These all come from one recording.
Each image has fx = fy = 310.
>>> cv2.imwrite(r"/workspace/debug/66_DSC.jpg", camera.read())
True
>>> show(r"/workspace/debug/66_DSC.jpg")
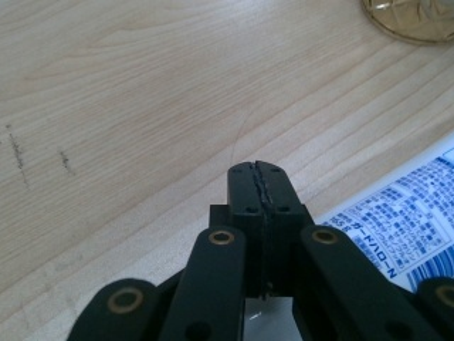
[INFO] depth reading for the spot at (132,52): 17.8 cm
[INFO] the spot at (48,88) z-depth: 17.1 cm
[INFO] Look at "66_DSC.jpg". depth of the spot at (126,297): 5.7 cm
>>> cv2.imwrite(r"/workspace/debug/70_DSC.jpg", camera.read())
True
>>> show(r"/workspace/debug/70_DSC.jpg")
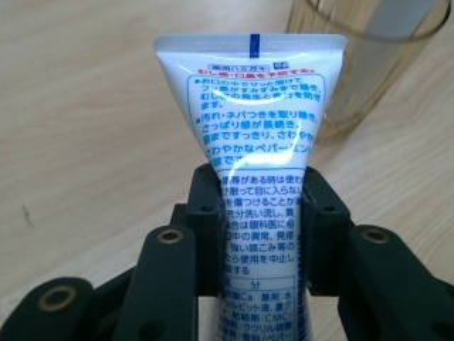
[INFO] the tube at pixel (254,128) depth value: 9.1 cm
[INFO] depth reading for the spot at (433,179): 22.4 cm
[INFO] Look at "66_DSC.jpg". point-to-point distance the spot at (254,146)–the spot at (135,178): 6.0 cm
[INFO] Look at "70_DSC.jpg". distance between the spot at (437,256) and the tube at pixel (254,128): 18.1 cm
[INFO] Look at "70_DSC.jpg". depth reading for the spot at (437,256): 20.0 cm
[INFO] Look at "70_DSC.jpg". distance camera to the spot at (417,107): 25.2 cm
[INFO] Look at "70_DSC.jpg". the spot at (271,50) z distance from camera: 9.6 cm
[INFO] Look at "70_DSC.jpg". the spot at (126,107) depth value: 23.6 cm
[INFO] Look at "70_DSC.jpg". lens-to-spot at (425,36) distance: 14.9 cm
